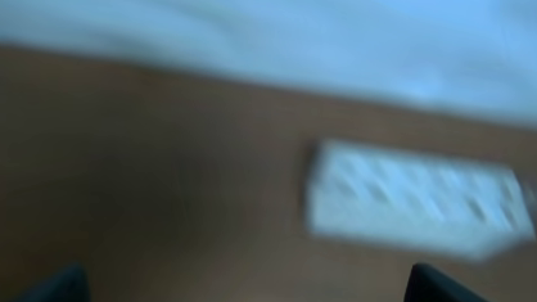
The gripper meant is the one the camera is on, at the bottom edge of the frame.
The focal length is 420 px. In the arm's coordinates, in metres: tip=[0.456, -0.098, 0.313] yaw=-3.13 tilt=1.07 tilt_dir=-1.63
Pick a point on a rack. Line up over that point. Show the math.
Rack: pixel (414, 201)
Where the gripper would land: below the image
Offset right in the image ≈ 0.164 m
Offset up in the image ≈ 0.141 m
Image right, in the arm's axes = (cos(yaw), sin(yaw)) = (cos(-3.13), sin(-3.13)) = (-1.000, -0.012)
Image up, in the arm's axes = (-sin(yaw), cos(yaw)) = (0.012, -1.000)
Move = offset right · image right + offset up · image up = 0.164 · (-1.000, -0.012) + 0.141 · (0.012, -1.000) = (-0.162, -0.143) m
Goal = tip + move = (0.456, -0.098) + (-0.162, -0.143) = (0.294, -0.241) m
Distance to move = √((-0.162)² + (-0.143)²) = 0.216 m
Already lined up (within 0.02 m)? 0.216 ≥ 0.02, so no
